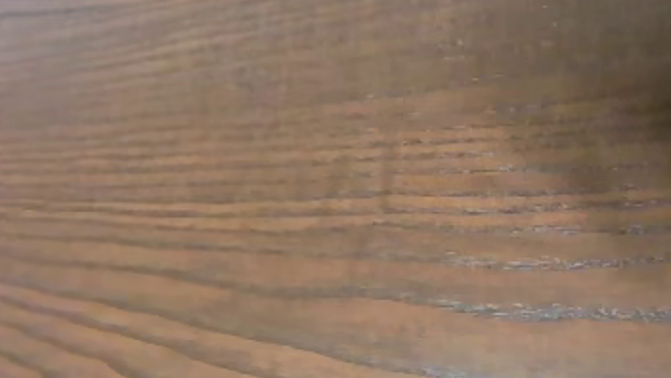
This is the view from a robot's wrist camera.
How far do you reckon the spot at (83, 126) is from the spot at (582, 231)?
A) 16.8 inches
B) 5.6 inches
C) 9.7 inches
C
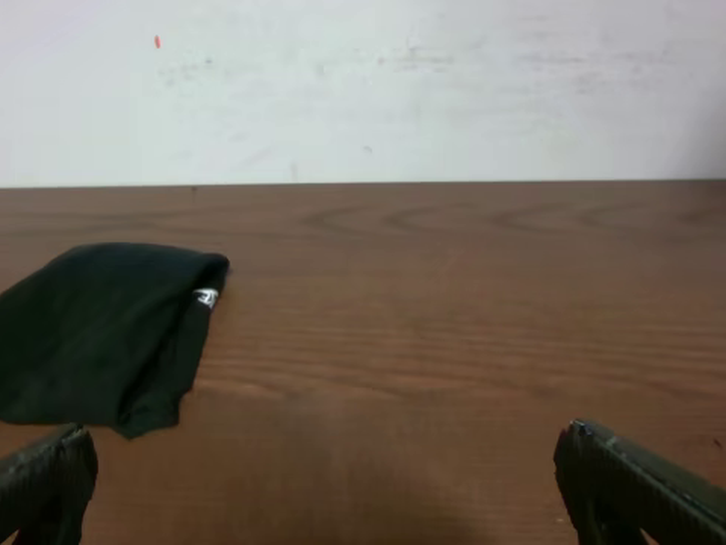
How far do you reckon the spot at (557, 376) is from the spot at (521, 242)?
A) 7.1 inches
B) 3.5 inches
A
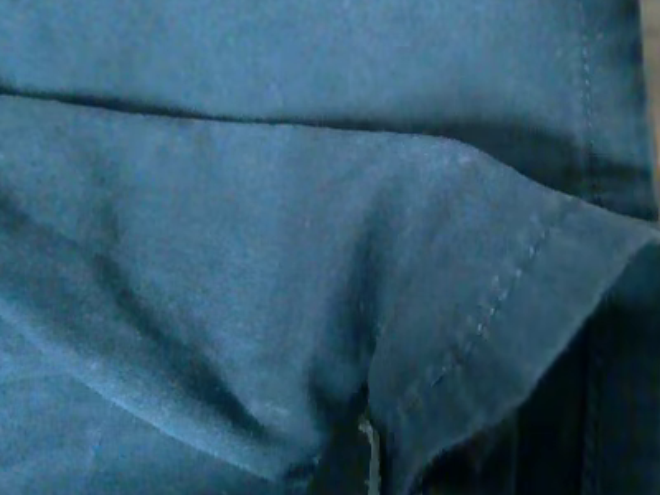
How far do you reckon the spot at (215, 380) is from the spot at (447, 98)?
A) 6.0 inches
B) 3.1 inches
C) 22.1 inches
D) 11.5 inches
B
